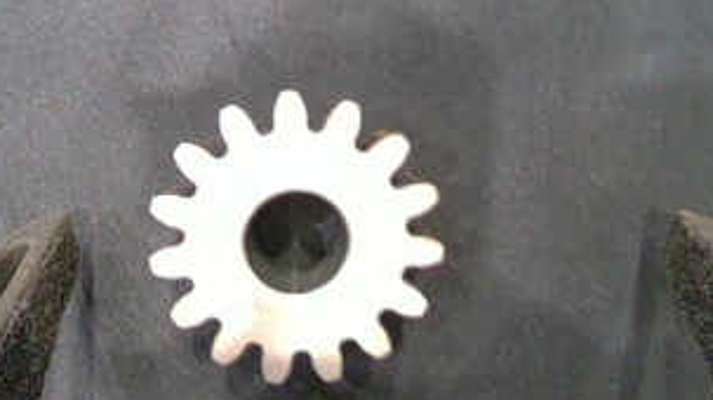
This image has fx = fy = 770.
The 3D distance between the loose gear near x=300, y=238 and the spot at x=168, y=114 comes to 3.1 cm.
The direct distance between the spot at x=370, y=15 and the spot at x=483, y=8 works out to 1.9 cm.
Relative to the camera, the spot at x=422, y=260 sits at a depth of 11.3 cm.
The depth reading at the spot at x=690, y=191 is 13.9 cm.
